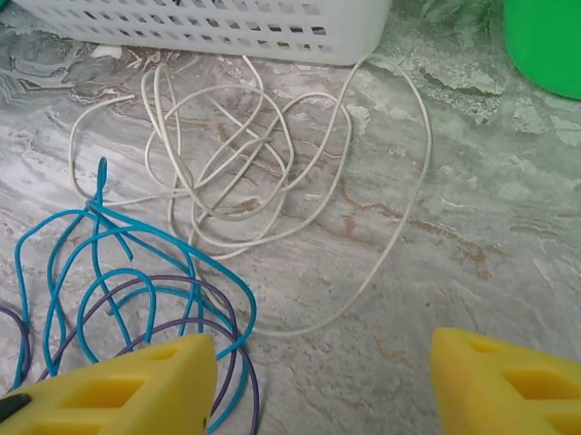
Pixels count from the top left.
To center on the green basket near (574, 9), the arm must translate right.
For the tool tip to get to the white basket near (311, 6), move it 0.003 m to the left, 0.073 m up and 0.103 m forward.
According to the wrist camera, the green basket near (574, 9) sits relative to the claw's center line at 0.072 m up.
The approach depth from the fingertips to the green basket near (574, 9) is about 0.068 m.
